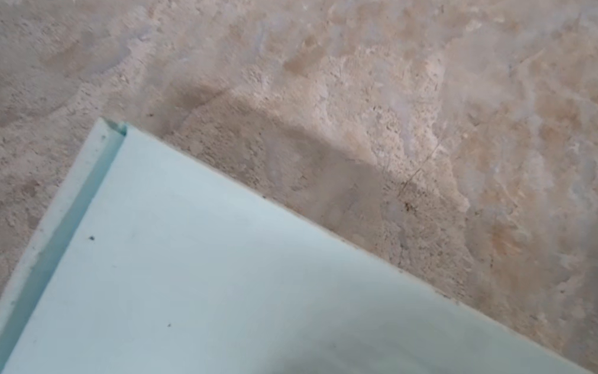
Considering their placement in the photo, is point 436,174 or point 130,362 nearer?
point 130,362

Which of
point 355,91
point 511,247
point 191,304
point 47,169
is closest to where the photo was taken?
point 191,304

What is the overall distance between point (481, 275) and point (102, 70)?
16.8 cm

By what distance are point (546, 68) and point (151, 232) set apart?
14.6 cm

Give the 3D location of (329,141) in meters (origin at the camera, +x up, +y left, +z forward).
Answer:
(0.015, -0.012, 0.155)

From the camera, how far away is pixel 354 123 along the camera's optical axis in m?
0.154

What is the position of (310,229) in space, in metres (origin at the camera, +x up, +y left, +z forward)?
(-0.011, -0.003, 0.109)

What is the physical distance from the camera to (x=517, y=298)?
0.128 m

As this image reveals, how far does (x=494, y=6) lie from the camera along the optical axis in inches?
5.94

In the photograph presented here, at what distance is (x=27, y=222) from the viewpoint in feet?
0.575

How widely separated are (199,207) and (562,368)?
10.4 cm

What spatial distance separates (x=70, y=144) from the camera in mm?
178

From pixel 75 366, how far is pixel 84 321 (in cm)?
1.1

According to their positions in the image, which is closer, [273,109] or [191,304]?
[191,304]

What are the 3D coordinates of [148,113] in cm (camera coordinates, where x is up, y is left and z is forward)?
(2.6, 5.8, 17.3)

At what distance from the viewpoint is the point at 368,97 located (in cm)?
15.5

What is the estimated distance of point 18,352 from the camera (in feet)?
0.390

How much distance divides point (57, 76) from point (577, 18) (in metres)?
0.207

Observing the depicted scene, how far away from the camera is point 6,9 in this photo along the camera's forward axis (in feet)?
0.646

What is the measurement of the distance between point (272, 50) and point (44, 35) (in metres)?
0.097

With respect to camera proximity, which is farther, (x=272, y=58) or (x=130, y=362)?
(x=272, y=58)

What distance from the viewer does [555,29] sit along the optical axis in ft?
0.472

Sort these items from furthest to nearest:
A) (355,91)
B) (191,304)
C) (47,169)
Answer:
(47,169) > (355,91) > (191,304)
